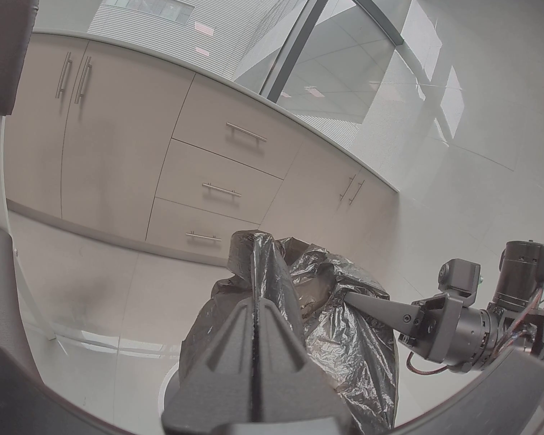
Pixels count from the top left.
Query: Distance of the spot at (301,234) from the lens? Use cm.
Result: 95.6 cm.
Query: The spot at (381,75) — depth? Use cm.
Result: 120.3 cm.
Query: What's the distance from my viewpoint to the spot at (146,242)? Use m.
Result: 0.676 m.
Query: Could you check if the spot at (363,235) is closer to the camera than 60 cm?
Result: Nope.
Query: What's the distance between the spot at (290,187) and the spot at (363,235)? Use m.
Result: 0.713 m.
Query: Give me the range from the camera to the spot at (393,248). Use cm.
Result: 104.0 cm.
